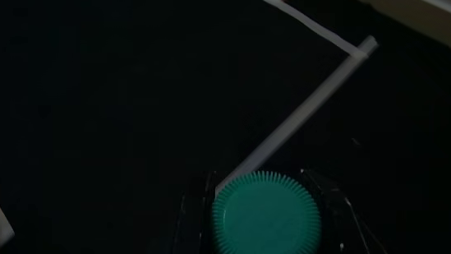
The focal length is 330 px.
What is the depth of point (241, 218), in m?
0.080
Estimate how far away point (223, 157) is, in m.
0.858
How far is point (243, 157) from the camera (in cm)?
85.3
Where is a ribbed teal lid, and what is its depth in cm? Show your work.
Position in the image: (266, 219)
Endpoints: (213, 230), (320, 230)
Size in pixels = 320 - 213 = 107 px
True size: about 2.5 cm
Depth = focal length * true size / size in pixels = 330 * 2.5 / 107 = 7.7 cm
